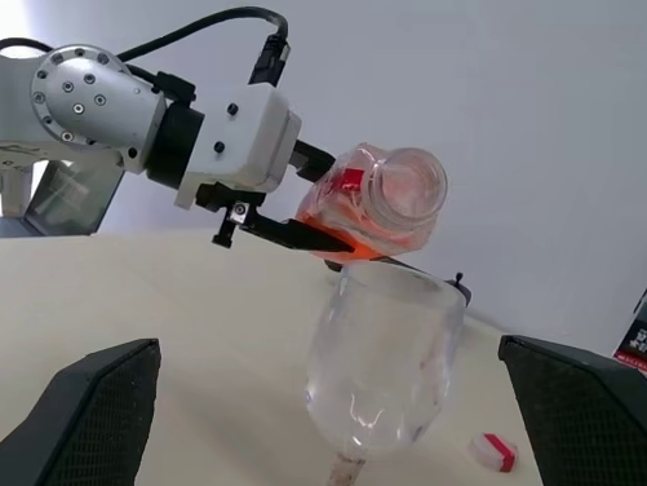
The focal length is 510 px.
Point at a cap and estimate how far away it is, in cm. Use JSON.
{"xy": [493, 450], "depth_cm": 40.5}
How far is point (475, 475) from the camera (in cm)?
39.4
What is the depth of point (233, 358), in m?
0.49
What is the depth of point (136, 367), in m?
0.09
